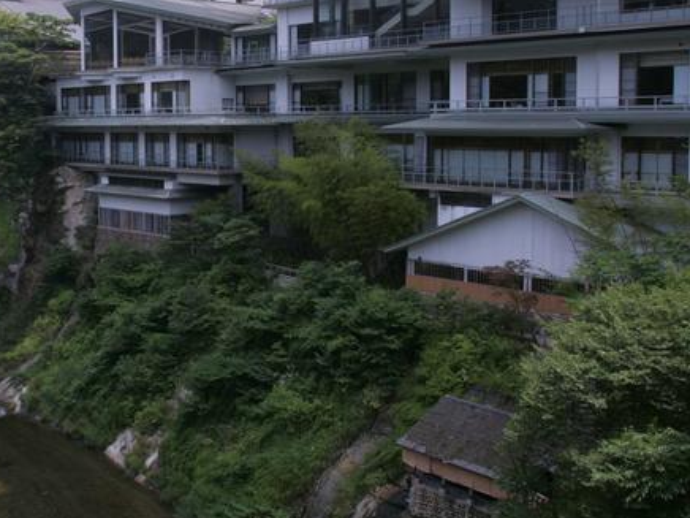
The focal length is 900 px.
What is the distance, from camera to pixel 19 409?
1123 inches

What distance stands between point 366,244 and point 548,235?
5.20 metres

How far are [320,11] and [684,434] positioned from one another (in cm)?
2493

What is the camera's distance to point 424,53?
94.8 ft

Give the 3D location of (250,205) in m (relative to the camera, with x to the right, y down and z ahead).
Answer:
(-3.38, -1.92, 31.67)

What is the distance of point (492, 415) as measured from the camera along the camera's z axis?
17.5m

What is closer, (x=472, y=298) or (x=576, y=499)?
(x=576, y=499)

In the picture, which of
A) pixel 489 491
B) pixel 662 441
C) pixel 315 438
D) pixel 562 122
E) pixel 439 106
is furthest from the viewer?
pixel 439 106

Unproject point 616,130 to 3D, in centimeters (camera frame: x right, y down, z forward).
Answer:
(689, -340, 2472)

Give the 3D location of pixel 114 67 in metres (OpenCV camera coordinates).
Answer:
(-9.50, -7.92, 35.68)

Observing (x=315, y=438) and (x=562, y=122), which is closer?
(x=315, y=438)

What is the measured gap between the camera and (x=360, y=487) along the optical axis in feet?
61.9

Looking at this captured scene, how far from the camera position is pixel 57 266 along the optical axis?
33.6m

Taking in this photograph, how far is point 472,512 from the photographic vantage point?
16536mm

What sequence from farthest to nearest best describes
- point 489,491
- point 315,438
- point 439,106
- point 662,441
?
point 439,106
point 315,438
point 489,491
point 662,441

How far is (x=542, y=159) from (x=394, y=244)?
4.90m

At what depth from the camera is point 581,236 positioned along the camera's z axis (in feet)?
67.3

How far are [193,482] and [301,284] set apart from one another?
571 centimetres

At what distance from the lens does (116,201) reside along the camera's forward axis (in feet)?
113

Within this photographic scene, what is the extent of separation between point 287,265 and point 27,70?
17.6 m

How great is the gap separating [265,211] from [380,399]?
8.96m

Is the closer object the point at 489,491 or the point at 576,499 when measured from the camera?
the point at 576,499

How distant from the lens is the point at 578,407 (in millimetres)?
12745
